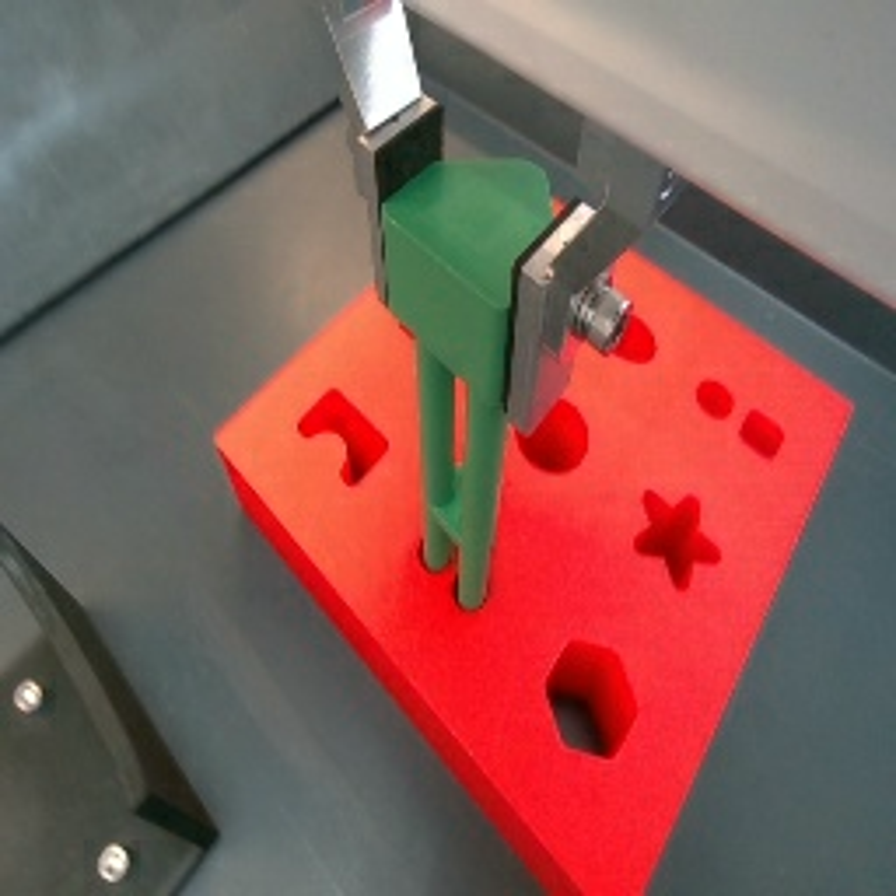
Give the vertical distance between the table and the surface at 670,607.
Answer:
5.0cm
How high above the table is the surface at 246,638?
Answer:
0.0cm
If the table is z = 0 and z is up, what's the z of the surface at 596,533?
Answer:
4.9cm
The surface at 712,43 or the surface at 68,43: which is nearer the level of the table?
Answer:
The surface at 68,43
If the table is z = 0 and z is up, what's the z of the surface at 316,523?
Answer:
4.8cm
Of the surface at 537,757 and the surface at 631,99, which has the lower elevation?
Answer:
The surface at 537,757
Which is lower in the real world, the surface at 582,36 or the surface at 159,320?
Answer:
The surface at 159,320
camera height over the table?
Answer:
25.9cm
